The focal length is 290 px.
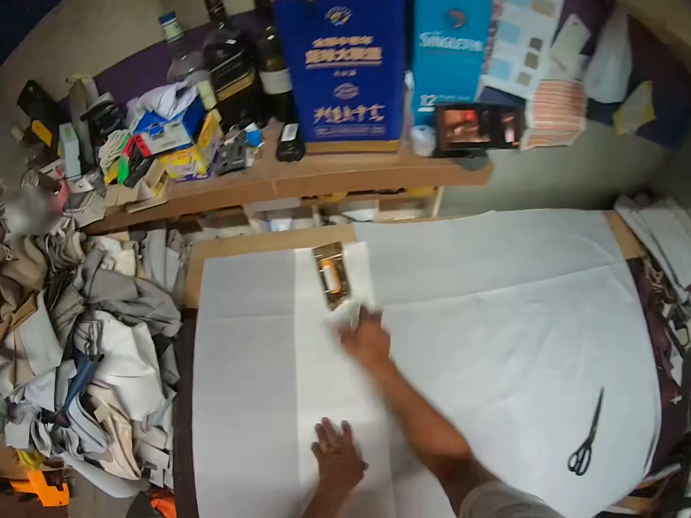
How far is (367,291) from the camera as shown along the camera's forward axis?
716 mm

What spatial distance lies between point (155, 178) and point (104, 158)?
0.426ft

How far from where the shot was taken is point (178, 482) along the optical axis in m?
0.496

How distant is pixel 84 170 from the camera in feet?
1.353

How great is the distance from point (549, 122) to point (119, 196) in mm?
1001

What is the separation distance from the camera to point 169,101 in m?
0.350

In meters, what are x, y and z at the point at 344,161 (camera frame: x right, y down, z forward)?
(0.000, -0.173, 0.503)

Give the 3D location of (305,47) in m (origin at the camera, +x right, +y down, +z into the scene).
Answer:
(-0.049, -0.281, 0.313)

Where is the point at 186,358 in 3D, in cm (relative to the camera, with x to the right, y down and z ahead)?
(-41.4, 26.3, 65.7)

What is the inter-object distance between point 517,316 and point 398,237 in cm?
38.7

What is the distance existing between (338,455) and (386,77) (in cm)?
66.7

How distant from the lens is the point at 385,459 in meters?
0.518

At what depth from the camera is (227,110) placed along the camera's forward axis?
55.0cm

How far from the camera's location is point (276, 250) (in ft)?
2.591

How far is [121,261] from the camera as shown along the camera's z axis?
53.0 cm

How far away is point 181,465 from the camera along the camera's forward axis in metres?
0.516

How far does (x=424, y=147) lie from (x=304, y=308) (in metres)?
0.453
